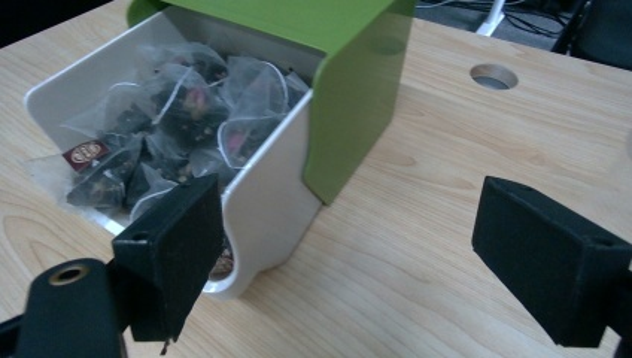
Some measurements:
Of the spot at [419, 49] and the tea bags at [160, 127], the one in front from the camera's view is the tea bags at [160, 127].
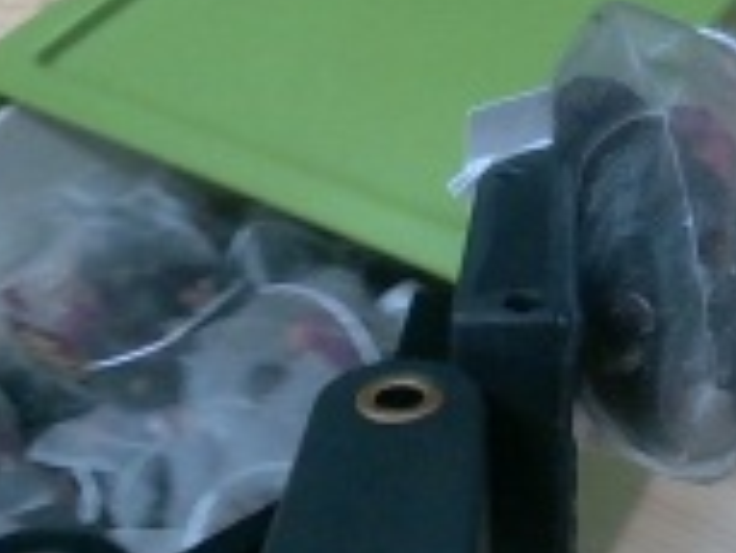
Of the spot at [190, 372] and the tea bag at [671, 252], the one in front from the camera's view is the tea bag at [671, 252].
